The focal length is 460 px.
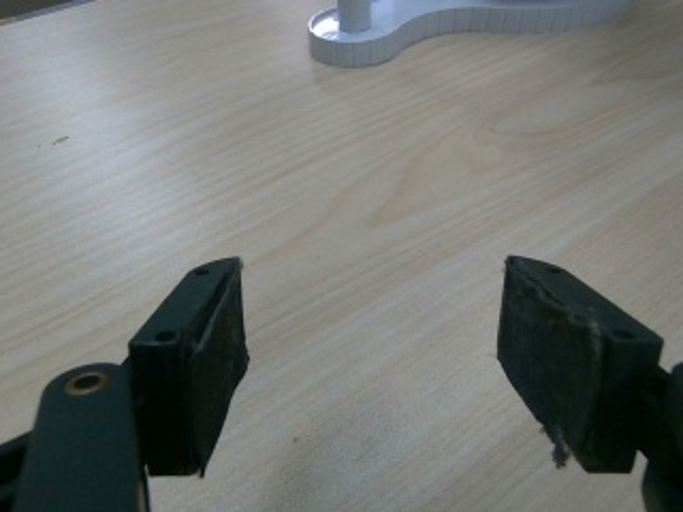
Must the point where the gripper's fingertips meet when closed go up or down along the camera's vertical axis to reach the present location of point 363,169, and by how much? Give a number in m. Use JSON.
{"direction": "up", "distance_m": 0.046}

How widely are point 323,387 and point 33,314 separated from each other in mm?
110

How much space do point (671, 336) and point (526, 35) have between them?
0.717 ft

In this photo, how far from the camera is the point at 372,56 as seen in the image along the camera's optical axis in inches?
10.63

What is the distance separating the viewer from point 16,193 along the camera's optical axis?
21.2 centimetres

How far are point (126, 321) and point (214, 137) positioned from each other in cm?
11.0

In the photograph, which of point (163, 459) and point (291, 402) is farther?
point (291, 402)

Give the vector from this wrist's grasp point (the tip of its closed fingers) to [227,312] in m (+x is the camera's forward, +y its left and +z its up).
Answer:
(-0.025, 0.030, -0.003)

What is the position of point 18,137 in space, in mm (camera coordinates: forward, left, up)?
(243, 172, 63)

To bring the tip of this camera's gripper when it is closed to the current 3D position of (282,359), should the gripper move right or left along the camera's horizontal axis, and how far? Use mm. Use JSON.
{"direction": "left", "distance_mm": 27}

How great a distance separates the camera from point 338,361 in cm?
14.7

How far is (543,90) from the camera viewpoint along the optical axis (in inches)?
9.67

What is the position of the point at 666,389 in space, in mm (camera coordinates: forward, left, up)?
(66, -47, -19)

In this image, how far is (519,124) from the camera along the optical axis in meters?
0.23

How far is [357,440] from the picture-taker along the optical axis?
0.13 metres

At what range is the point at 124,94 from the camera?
26.8cm

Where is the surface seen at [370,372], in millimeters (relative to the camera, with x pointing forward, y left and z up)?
(143, -9, -36)

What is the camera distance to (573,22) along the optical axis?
28.9 cm

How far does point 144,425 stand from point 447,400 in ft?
0.30

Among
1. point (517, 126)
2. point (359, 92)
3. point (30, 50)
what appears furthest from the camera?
point (30, 50)

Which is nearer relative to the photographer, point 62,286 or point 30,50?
point 62,286

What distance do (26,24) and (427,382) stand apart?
1.312 feet

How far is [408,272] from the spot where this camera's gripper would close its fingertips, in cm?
5.8

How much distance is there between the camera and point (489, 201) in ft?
0.63

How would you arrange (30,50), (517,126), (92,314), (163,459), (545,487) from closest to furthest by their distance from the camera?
1. (163,459)
2. (545,487)
3. (92,314)
4. (517,126)
5. (30,50)

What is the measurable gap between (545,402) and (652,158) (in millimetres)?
171

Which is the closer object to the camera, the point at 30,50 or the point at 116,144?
the point at 116,144
